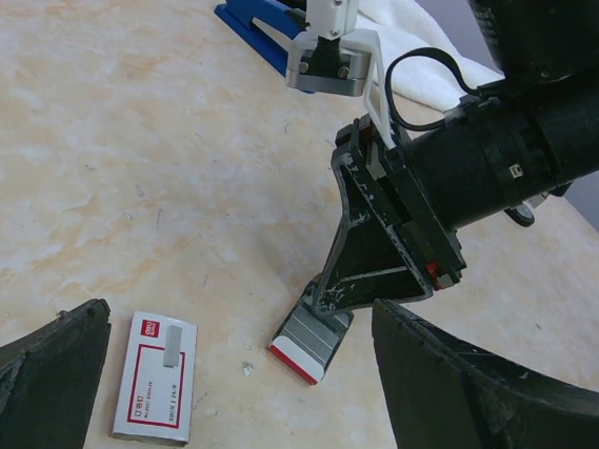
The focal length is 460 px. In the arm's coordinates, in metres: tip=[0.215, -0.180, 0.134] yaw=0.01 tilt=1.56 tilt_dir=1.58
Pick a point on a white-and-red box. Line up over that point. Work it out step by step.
White-and-red box: at (152, 420)
Where the gripper would land: (155, 419)
Error right in the image ≈ -0.002 m
Error up in the image ≈ 0.000 m
Image right, in the arm's axes = (cos(yaw), sin(yaw)) = (cos(0.01), sin(0.01)) = (1.000, 0.010)
Image up, in the arm's axes = (-sin(yaw), cos(yaw)) = (-0.010, 1.000)
Move = error right × image right + error up × image up = -0.002 × (1.000, 0.010) + 0.000 × (-0.010, 1.000) = (-0.002, 0.000) m
Goal = tip + move = (0.215, -0.180) + (-0.002, 0.000) = (0.213, -0.180) m
Distance to move = √((-0.002)² + 0.000²) = 0.002 m
Lined up before the move (within 0.02 m)? 0.002 < 0.02, so yes
